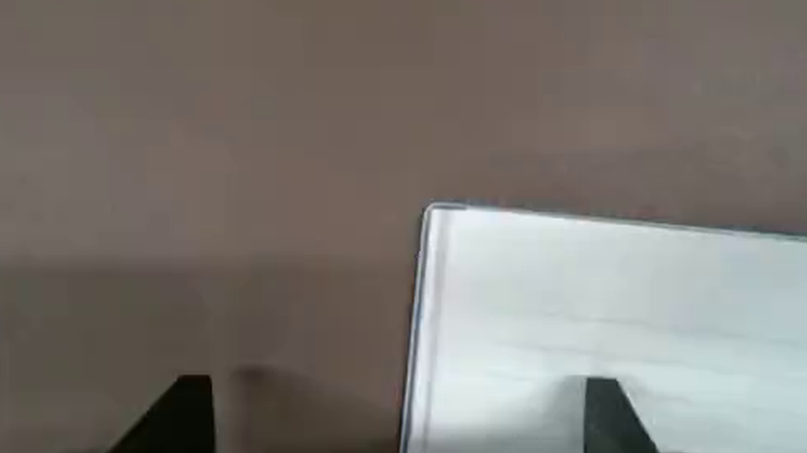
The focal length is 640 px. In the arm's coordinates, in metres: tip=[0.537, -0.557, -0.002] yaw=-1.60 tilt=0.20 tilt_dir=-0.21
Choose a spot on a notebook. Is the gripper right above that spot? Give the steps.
Notebook: at (789, 360)
Where the gripper would land: (403, 384)
Offset right in the picture ~ 0.091 m
Offset up in the picture ~ 0.007 m
Picture right, in the arm's axes = (cos(yaw), sin(yaw)) = (cos(-1.60), sin(-1.60)) = (-0.029, -1.000)
Picture up, in the arm's axes = (-sin(yaw), cos(yaw)) = (1.000, -0.029)
Move = offset right * picture right + offset up * picture up = 0.091 * (-0.029, -1.000) + 0.007 * (1.000, -0.029) = (0.004, -0.091) m
Target = tip + move = (0.537, -0.557) + (0.004, -0.091) = (0.541, -0.648) m
Length of the move = sqrt(0.004**2 + (-0.091)**2) = 0.091 m
Lined up (within 0.02 m)? 0.091 >= 0.02, so no
